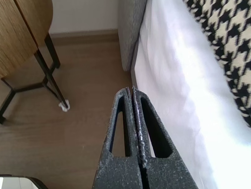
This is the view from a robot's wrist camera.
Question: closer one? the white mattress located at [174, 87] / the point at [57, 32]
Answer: the white mattress located at [174, 87]

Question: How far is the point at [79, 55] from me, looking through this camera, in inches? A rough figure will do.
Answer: 38 inches

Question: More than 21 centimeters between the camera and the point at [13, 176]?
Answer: yes

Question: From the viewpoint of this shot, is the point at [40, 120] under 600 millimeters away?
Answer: no

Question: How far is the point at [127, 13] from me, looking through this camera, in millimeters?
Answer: 568 millimeters

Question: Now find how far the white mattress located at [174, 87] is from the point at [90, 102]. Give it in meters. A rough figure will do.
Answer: 0.59 meters

